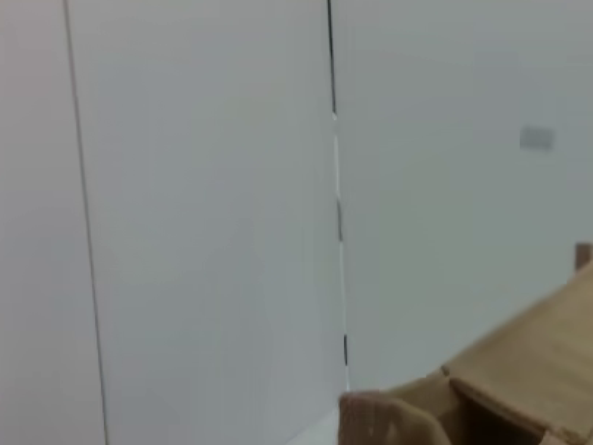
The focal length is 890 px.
Depth of the point at (21, 78) from the viewer (inches)? 20.4 in.
Depth of the point at (397, 180) from the viewer (inches)? 35.6 in.
Depth of the point at (362, 324) from the viewer (inches)? 37.0 in.
Depth of the point at (475, 199) from the viewer (inches)? 34.5 in.
Depth of the point at (107, 24) from the viewer (inches)? 23.3 in.
